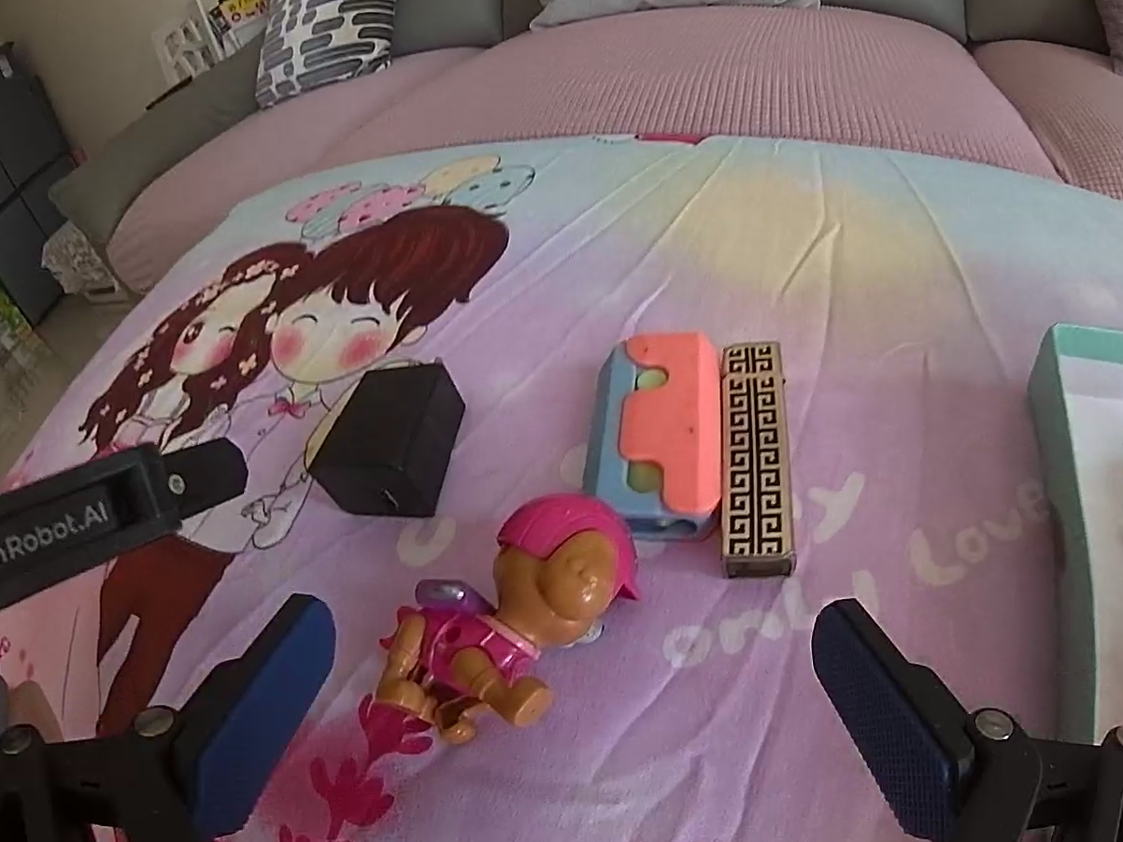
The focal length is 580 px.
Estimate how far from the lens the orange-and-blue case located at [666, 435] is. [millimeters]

171 mm

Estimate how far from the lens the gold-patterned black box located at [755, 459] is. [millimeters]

163 mm

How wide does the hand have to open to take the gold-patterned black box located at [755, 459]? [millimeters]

20 mm

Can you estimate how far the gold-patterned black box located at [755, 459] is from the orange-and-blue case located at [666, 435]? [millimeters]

28 mm

